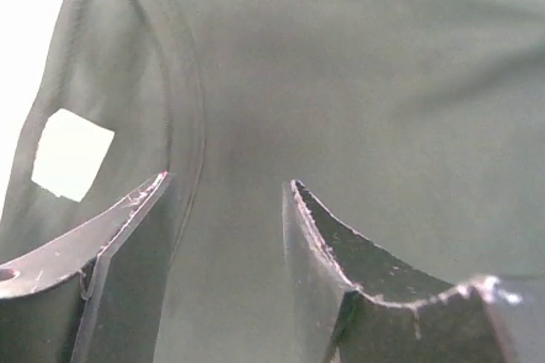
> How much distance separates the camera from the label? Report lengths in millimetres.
219 millimeters.
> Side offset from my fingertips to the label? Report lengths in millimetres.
Left 74 millimeters.
